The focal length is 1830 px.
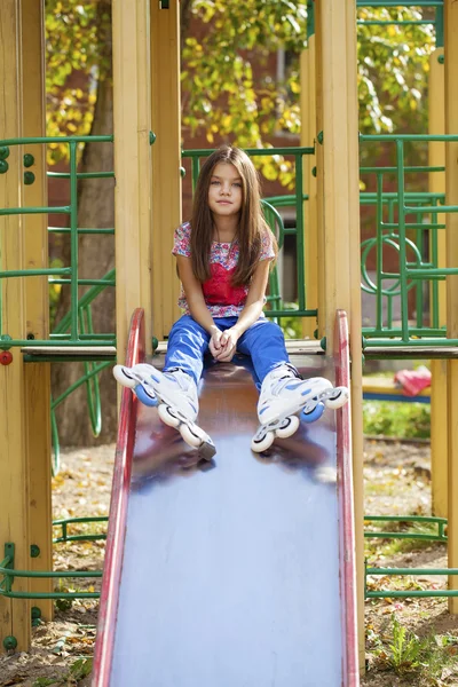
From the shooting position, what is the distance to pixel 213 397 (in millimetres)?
6951

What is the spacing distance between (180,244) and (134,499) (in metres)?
1.93

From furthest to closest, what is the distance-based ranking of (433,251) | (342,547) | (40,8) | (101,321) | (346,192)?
(101,321) → (433,251) → (40,8) → (346,192) → (342,547)

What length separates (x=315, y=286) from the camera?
10852 millimetres

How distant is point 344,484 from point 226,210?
197 cm

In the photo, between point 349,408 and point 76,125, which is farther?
point 76,125

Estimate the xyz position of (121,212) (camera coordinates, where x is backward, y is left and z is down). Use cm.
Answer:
(-704, 41, -50)

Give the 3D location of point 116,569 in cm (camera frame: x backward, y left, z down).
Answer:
(-574, 35, 71)

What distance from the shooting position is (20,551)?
26.5 ft

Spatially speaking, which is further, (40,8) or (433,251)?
(433,251)

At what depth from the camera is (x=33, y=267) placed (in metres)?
8.90

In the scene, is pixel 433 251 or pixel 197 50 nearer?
pixel 433 251

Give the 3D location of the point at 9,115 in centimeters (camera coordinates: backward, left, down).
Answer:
(-806, 96, -100)

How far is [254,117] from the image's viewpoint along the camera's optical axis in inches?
765

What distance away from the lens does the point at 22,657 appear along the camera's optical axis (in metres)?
7.95

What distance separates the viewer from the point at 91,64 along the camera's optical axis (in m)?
18.3

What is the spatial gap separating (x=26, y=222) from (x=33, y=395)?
842mm

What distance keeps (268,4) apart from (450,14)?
29.7ft

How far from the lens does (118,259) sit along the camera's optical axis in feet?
23.0

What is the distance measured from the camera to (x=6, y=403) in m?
8.08

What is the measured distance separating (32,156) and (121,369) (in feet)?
8.92

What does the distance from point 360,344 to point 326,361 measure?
12.7 inches

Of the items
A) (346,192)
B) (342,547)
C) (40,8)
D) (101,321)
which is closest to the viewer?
(342,547)
